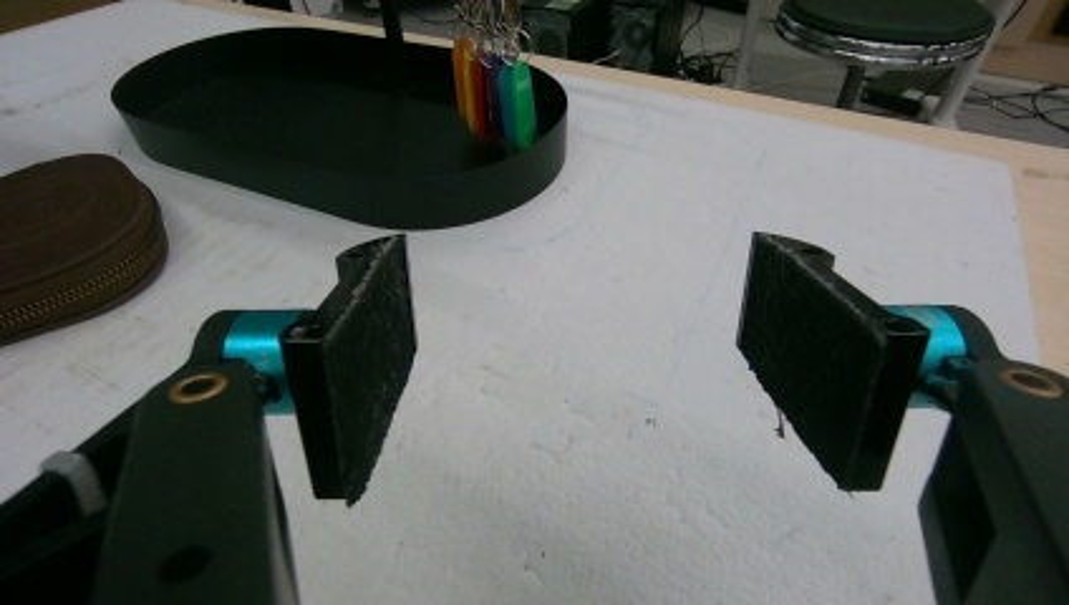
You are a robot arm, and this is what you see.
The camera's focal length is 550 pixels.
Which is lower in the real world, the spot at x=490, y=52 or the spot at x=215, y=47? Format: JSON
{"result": "spot at x=215, y=47"}
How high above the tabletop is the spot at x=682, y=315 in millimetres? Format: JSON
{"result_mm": 0}
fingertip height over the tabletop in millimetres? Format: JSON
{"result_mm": 79}
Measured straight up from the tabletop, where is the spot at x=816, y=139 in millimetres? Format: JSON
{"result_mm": 0}
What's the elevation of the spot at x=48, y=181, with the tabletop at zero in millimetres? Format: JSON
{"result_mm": 26}
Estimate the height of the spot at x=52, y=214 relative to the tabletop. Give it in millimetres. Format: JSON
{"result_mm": 27}
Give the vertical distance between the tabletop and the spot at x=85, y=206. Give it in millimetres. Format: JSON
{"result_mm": 27}
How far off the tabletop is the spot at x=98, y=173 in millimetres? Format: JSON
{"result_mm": 27}
